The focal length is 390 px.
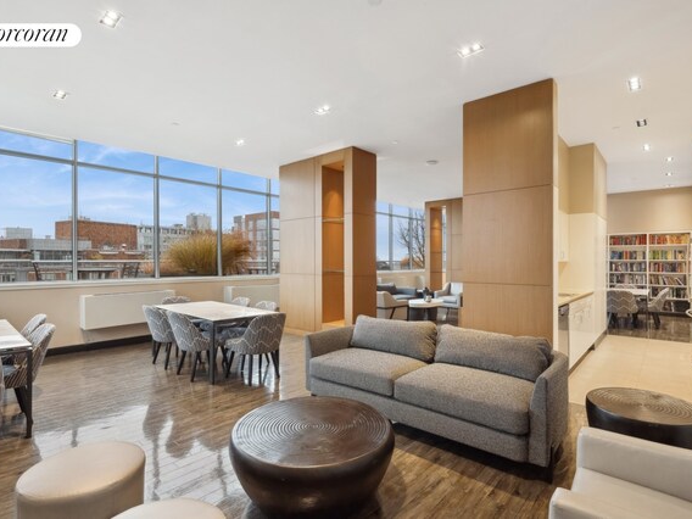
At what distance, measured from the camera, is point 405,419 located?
3.13 m

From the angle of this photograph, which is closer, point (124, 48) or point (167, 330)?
point (124, 48)

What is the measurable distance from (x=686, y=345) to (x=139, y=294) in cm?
933

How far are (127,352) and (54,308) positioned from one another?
1.28 m

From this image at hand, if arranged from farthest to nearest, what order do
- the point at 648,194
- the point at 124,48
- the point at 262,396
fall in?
the point at 648,194
the point at 262,396
the point at 124,48

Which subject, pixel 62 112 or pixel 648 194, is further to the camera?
pixel 648 194

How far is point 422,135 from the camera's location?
6064 mm

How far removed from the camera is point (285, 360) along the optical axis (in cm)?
559

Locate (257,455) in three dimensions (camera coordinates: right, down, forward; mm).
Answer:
(-476, 1049, 2057)

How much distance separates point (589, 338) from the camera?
5.90 metres

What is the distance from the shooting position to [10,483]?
2490 mm

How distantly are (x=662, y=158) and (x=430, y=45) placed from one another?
6239 mm

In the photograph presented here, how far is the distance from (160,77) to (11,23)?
1207 mm

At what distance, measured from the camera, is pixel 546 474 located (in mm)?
2579

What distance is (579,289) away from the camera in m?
6.13

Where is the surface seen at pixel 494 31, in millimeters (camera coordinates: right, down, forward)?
(1234, -1909, 3244)

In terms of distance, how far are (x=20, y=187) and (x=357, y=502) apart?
6758 mm

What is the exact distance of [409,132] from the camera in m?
5.88

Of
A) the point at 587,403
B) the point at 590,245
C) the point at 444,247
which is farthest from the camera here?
the point at 444,247

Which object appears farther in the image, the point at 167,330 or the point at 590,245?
the point at 590,245

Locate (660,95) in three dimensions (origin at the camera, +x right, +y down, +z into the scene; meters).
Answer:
(3.59, -1.87, 4.47)

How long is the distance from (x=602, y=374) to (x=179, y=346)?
5.34 m

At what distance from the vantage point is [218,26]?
318 centimetres
